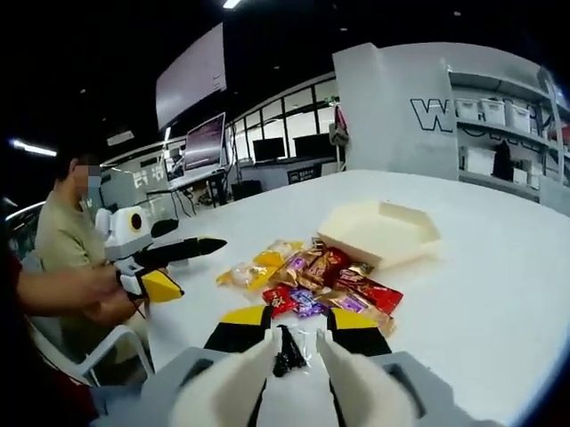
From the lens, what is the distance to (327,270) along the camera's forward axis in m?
0.230

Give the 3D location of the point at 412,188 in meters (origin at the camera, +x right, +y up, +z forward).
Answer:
(0.456, 0.139, 0.628)

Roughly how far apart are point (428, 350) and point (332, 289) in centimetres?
12.7

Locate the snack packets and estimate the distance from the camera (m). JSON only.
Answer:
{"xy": [331, 283], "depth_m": 0.211}

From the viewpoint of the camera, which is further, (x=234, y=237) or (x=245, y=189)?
(x=245, y=189)

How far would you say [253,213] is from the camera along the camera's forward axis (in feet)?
1.725

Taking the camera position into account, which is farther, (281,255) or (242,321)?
(281,255)

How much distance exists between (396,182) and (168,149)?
5989 mm

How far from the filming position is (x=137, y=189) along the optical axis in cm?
393.0

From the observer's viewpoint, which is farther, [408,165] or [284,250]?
[408,165]

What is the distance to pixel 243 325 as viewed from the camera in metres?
0.078

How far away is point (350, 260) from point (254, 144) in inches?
113.47

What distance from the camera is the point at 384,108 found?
205.9cm

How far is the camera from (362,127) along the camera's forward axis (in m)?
2.362

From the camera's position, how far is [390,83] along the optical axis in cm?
184.6

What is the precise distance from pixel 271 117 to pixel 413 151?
142.64 inches

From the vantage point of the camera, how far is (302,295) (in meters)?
0.198

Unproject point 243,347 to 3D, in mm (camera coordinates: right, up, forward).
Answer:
(-21, -50, 62)
